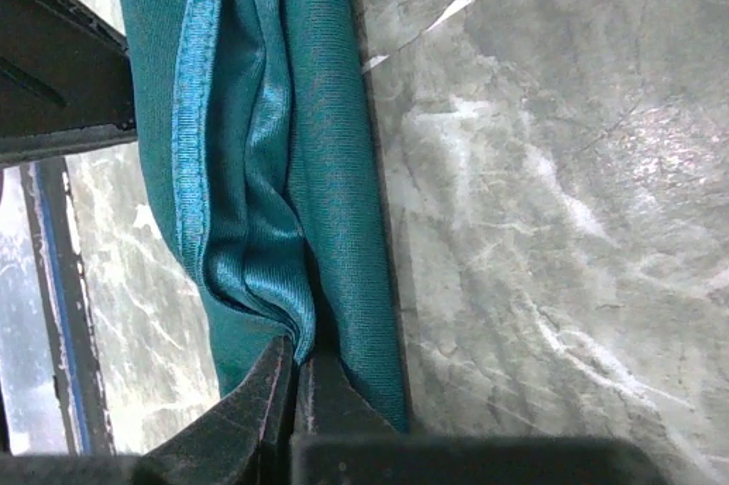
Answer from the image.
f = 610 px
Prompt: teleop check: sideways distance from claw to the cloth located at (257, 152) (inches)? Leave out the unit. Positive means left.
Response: 0.4

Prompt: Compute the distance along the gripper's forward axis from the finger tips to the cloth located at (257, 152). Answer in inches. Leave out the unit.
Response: 1.2

